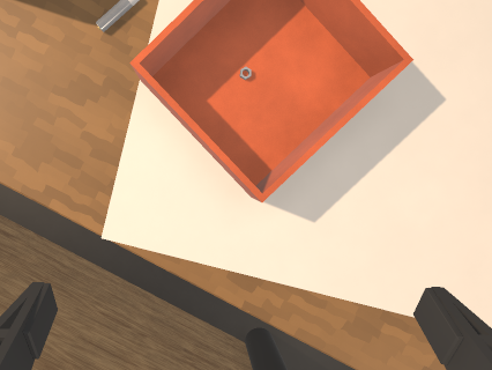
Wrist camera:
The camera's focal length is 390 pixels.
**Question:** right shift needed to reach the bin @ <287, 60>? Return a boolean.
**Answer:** True

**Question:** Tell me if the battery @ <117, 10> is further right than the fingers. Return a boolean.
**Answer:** False

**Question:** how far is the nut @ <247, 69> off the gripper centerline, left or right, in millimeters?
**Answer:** right by 33

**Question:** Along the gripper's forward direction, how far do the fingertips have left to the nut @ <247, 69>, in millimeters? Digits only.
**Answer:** 286

